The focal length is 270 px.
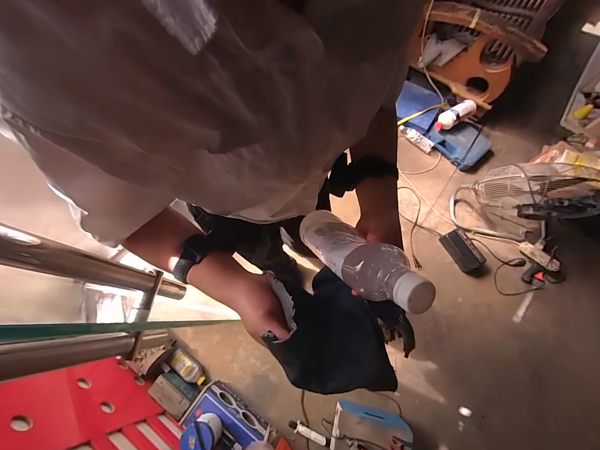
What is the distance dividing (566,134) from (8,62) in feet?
8.336

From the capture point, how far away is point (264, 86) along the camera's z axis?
0.218 m

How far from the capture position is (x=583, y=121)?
1.743 metres

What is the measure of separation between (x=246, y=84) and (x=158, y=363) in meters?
1.456

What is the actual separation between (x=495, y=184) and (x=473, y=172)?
16.71 inches

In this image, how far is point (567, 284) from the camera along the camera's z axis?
1.546 meters

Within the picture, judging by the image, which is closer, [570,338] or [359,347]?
[359,347]

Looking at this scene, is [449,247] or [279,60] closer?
[279,60]

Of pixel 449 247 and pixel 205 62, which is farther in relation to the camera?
pixel 449 247

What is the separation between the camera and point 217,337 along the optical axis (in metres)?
1.417

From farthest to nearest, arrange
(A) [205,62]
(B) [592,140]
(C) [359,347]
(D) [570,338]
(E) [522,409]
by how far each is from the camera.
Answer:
(B) [592,140]
(D) [570,338]
(E) [522,409]
(C) [359,347]
(A) [205,62]

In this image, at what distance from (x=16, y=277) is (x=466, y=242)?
6.890ft

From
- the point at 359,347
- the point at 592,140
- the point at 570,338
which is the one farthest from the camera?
the point at 592,140

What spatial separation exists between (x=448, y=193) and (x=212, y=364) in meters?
1.630

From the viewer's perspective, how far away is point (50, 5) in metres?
0.143

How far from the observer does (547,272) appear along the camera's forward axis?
1.447m

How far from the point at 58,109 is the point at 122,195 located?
4.96 inches

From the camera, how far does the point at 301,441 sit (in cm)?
124.2

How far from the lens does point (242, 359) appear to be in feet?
4.567

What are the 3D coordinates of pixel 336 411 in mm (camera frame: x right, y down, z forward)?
(170, 865, 1264)

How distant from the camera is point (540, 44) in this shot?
1353mm

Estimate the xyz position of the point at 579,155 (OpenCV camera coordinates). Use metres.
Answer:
(1.511, -0.377, 1.470)

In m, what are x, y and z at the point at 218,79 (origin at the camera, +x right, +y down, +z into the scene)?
(-0.060, -0.107, 0.200)
